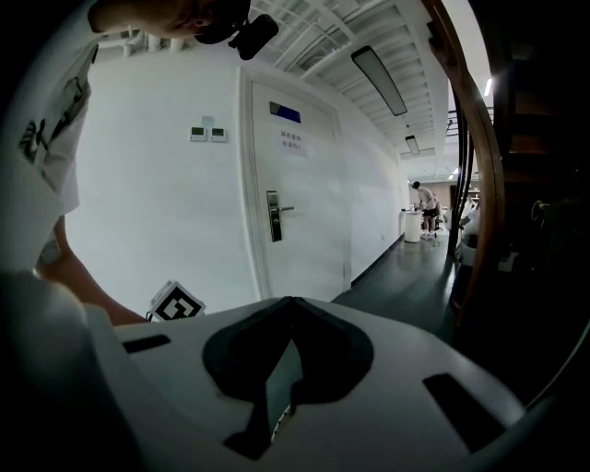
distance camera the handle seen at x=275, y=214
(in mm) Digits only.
919
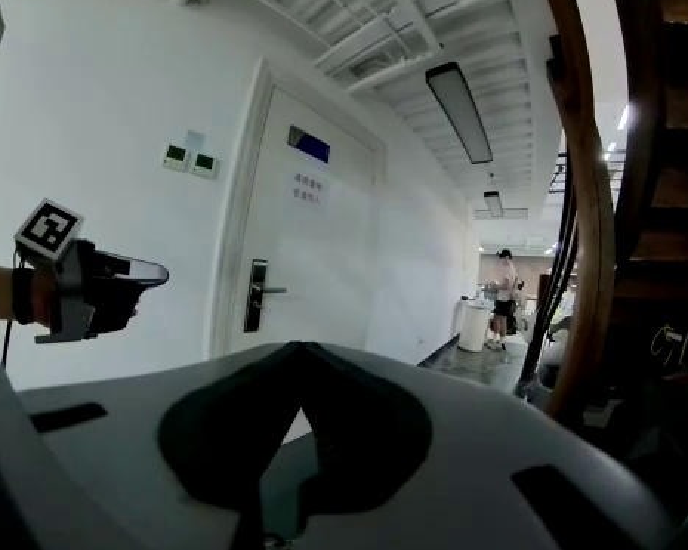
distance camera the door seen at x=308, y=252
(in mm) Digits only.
1157
